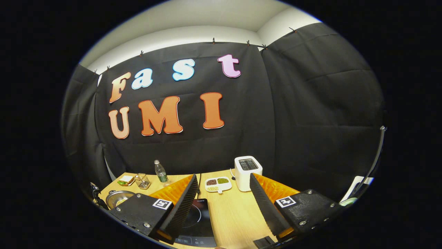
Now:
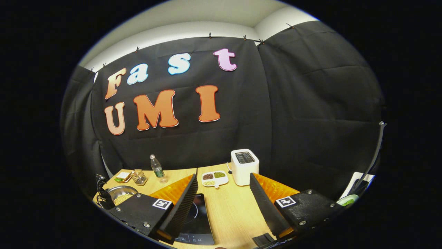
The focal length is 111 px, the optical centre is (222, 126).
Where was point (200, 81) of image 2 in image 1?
[204, 87]
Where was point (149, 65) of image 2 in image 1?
[153, 70]
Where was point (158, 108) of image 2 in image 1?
[162, 114]
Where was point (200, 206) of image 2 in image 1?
[203, 211]
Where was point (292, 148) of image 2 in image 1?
[295, 155]
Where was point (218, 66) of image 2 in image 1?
[222, 73]
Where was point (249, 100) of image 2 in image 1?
[253, 107]
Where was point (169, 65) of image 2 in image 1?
[173, 71]
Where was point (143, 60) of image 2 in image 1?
[147, 64]
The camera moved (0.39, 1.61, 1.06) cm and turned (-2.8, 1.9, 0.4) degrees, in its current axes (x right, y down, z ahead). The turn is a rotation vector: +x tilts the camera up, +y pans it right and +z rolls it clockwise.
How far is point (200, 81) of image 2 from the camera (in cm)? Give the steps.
In image 1: (204, 87)
Lens distortion: too large to triangulate
Depth by eye ≈ 77.2 cm
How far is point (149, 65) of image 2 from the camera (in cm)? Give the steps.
In image 1: (153, 70)
Lens distortion: too large to triangulate
Depth by eye ≈ 65.3 cm
